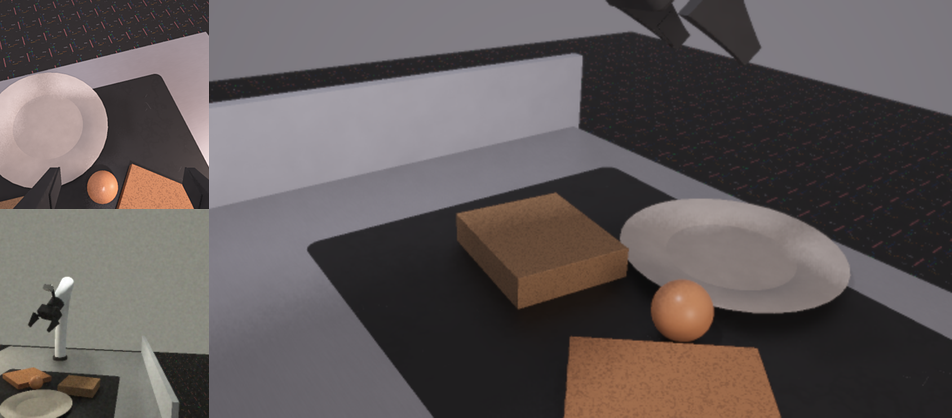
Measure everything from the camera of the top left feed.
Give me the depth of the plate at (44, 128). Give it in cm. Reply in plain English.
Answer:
Measured from the camera, the plate at (44, 128) is 42.8 centimetres away.
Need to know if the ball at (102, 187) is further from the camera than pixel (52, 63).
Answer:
No.
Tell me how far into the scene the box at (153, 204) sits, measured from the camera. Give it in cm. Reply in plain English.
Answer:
In camera coordinates, the box at (153, 204) has a depth of 37.1 centimetres.
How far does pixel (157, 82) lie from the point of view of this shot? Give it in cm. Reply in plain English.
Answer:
Pixel (157, 82) appears at a camera distance of 51.6 centimetres.
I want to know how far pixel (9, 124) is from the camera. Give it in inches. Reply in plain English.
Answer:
The depth of pixel (9, 124) is 16.6 inches.
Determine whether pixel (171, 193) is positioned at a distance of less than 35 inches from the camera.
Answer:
Yes.
